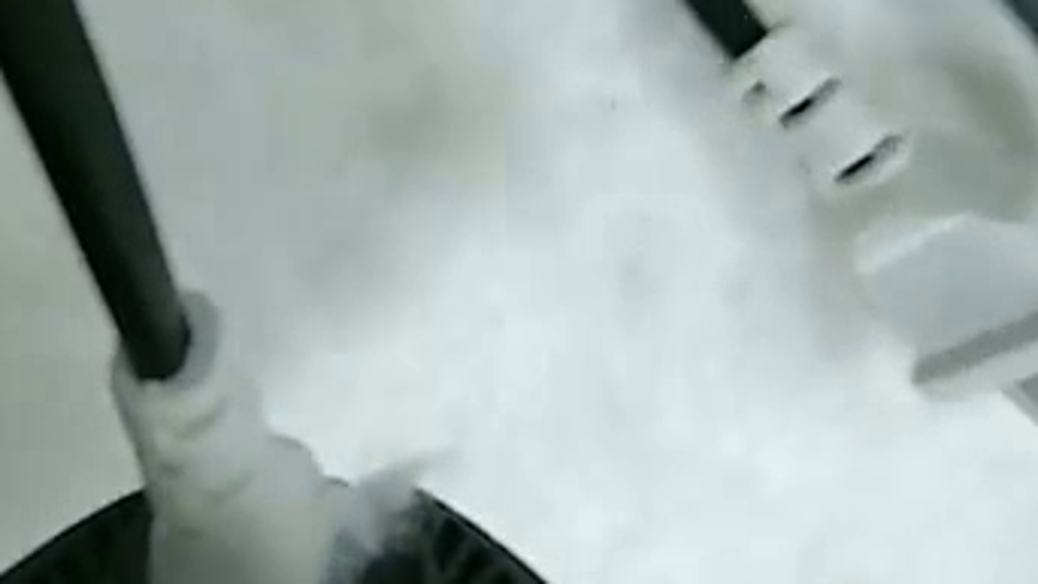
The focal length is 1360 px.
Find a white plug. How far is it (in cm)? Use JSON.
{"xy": [988, 255], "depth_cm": 12.1}
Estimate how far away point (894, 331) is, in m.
0.14
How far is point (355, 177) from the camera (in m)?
0.13
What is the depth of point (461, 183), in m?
0.13
